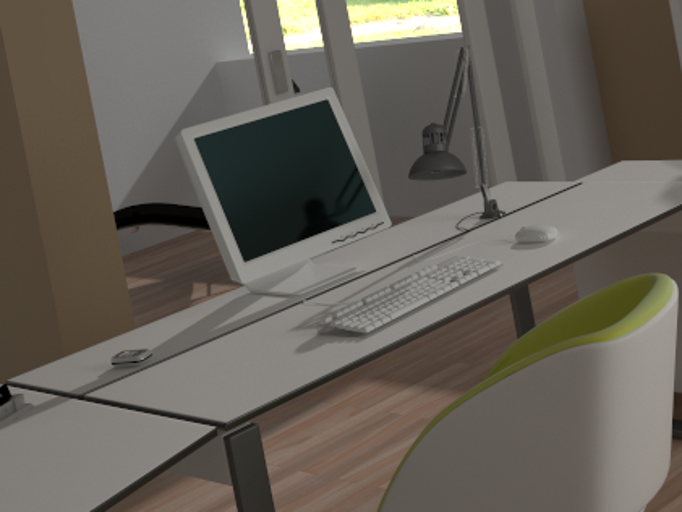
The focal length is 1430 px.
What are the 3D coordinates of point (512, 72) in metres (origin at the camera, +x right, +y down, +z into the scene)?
(0.74, -0.78, 6.17)

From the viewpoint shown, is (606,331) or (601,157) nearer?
(606,331)

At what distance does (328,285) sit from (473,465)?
1085 millimetres

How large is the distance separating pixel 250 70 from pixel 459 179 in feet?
8.63

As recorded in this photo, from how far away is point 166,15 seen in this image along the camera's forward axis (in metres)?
8.22

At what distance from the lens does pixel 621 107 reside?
20.5 ft

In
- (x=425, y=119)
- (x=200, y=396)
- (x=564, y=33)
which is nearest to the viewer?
(x=200, y=396)

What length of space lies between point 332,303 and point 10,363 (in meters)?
1.98

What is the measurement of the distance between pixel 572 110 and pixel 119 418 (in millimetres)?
3774

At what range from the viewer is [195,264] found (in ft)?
24.6

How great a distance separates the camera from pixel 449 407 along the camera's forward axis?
97.3 inches

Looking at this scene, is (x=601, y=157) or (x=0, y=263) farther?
(x=601, y=157)

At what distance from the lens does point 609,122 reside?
6.33 metres

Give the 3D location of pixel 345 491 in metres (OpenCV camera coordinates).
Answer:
(0.02, 0.63, 4.16)

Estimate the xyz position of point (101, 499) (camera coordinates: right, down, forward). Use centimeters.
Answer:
(-37, 37, 245)

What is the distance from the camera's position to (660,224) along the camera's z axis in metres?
3.77

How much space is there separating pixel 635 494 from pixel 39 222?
2638 millimetres

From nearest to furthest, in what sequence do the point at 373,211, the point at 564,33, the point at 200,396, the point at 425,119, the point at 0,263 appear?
the point at 200,396 < the point at 373,211 < the point at 0,263 < the point at 425,119 < the point at 564,33

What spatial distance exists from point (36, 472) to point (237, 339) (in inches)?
25.5

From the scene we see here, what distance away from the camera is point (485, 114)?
597 cm

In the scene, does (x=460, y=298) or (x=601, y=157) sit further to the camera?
(x=601, y=157)

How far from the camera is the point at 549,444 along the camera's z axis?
2.38m

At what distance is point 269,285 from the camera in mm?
3577
